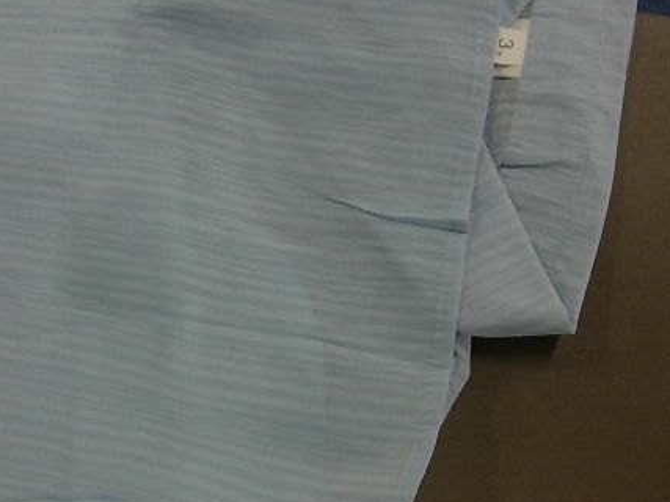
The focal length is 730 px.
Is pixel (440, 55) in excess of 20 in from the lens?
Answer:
No
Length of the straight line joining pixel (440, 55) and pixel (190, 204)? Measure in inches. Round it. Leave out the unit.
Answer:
5
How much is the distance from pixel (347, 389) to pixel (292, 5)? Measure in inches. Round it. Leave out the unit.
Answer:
6
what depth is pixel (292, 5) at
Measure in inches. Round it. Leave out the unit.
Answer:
12
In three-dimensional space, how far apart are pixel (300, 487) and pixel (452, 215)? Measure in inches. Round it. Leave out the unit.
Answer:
5
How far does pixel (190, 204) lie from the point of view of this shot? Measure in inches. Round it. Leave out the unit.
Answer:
12
